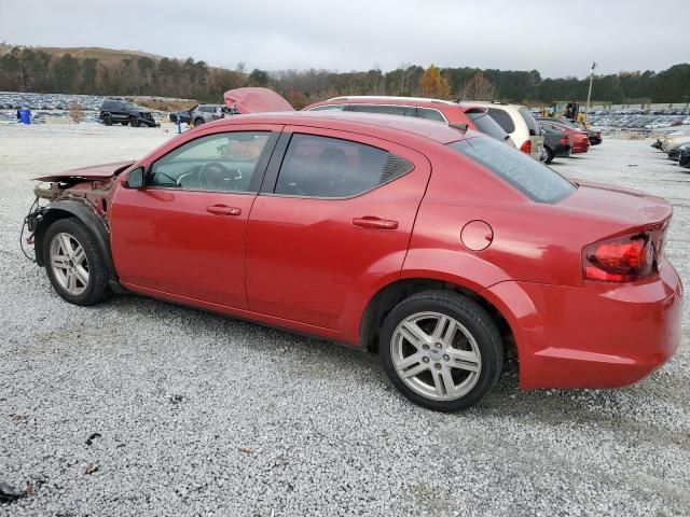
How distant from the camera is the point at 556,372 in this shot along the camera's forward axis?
2.68 meters

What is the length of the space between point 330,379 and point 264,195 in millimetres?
1252

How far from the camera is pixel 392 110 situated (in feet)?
25.8

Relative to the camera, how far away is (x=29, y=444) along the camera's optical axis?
2.64 meters

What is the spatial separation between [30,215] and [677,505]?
510 centimetres

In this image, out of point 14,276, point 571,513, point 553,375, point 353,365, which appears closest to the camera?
point 571,513

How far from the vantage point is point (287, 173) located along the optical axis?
3328 millimetres

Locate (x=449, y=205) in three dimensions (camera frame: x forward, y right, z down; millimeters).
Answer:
(2840, 562, -288)

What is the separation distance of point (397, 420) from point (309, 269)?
1.01 m

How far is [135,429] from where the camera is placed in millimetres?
2781

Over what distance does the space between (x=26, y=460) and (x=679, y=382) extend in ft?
12.5

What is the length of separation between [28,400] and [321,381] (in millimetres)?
1701

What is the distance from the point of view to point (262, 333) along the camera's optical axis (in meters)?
3.98

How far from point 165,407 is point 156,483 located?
633 millimetres

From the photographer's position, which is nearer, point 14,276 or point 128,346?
point 128,346

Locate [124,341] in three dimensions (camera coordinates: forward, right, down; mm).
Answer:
(3777, -1585, 601)

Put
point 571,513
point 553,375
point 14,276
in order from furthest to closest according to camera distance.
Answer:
point 14,276
point 553,375
point 571,513

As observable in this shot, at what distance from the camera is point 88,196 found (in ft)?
14.3

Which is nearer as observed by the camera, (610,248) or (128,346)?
(610,248)

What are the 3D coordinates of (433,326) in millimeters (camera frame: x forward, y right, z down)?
(2963, 502, 386)

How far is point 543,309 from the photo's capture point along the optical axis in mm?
2627

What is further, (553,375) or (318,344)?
(318,344)

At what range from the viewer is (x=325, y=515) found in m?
2.24
